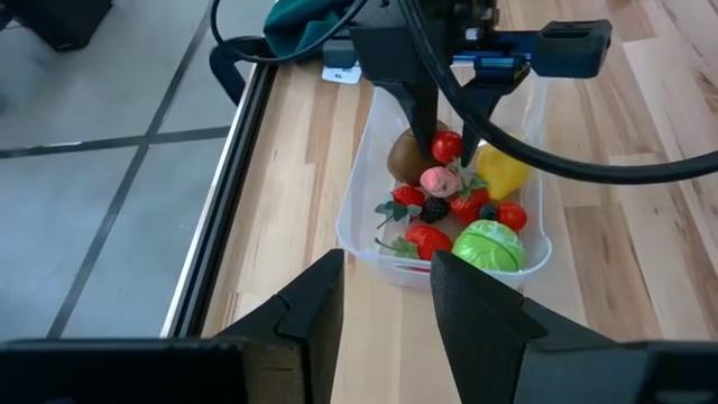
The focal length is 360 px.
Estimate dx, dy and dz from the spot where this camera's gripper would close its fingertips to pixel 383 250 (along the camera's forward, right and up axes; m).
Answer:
(0.214, 0.009, -0.021)

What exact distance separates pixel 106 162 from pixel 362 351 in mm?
2208

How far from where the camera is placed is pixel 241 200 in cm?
39.6

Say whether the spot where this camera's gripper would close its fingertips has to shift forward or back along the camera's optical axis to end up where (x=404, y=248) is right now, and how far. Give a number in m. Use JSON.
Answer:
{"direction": "forward", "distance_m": 0.185}

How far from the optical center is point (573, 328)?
0.063m

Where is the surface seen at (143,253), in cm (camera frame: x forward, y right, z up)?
(156.0, -94.5, -20.3)

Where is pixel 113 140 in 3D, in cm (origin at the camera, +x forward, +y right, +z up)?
(203.9, -140.3, 37.0)

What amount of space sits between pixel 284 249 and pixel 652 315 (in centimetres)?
29.7

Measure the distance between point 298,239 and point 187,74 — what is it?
2226 mm

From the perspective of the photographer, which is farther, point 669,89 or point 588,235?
point 669,89

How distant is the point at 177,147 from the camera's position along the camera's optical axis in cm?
185.9

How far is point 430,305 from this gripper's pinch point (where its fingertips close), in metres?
0.198

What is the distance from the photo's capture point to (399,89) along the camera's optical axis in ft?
0.857

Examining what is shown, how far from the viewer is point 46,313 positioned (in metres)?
1.531

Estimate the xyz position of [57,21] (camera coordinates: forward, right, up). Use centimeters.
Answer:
(257.0, -216.9, 131.6)

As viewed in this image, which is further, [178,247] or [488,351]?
[178,247]

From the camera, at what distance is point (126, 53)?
2509mm

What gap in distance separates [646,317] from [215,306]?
0.347 m

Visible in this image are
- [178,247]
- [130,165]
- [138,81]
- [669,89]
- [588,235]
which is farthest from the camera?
[138,81]

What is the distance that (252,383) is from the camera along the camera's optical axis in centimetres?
3.6

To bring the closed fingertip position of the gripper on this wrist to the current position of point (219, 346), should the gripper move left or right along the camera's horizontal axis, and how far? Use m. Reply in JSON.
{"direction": "left", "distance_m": 0.024}

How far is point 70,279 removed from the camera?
1.595 meters

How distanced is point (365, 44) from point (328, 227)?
179mm

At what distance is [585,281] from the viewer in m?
0.271

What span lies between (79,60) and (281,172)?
10.383 feet

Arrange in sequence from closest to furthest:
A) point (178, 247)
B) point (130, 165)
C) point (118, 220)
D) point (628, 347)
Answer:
point (628, 347) → point (178, 247) → point (118, 220) → point (130, 165)

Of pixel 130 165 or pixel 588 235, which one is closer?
pixel 588 235
